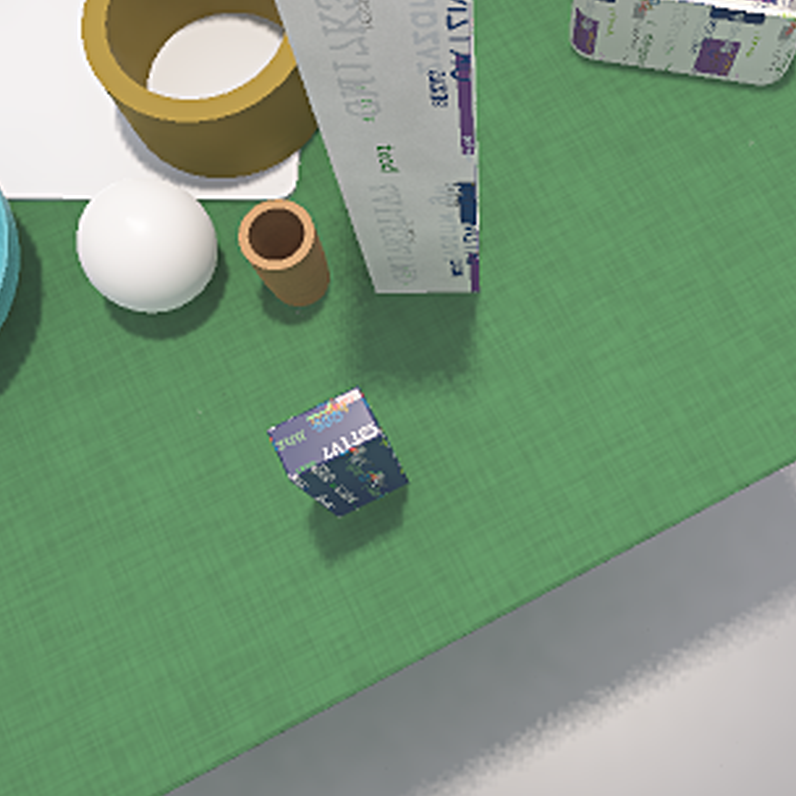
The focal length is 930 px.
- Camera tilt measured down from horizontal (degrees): 74
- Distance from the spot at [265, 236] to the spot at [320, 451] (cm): 13.1
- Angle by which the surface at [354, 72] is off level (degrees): 90
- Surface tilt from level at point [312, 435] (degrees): 0
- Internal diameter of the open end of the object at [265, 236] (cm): 2.3
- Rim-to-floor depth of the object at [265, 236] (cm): 4.4
